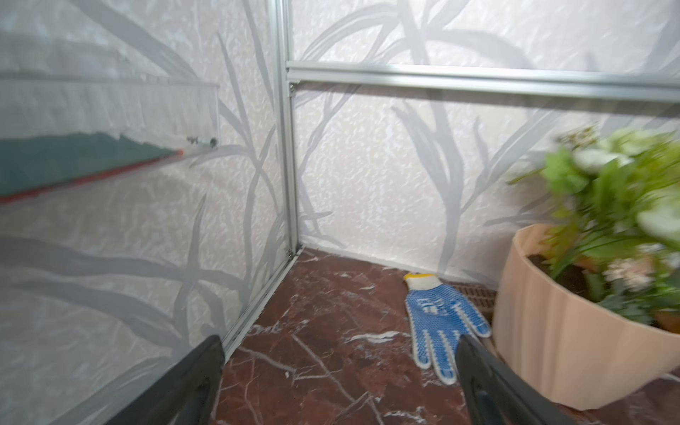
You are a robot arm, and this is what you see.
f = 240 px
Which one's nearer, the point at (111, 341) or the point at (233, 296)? the point at (111, 341)
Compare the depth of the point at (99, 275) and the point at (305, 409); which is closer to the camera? the point at (99, 275)
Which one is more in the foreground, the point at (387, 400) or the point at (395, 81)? the point at (387, 400)
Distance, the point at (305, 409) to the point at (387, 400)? 0.116 m
